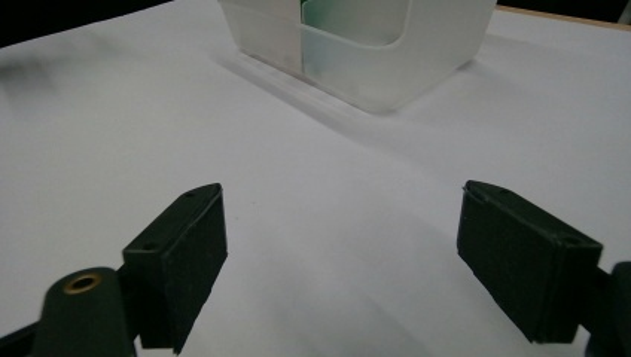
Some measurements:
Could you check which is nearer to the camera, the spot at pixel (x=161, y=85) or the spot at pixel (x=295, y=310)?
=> The spot at pixel (x=295, y=310), by the look of it.
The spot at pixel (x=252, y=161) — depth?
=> Somewhere near 8.5 in.
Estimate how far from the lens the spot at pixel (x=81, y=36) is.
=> Roughly 17.0 in.
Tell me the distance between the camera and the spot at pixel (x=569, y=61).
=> About 10.2 in.
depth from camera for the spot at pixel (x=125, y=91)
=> I'd say 12.1 in.
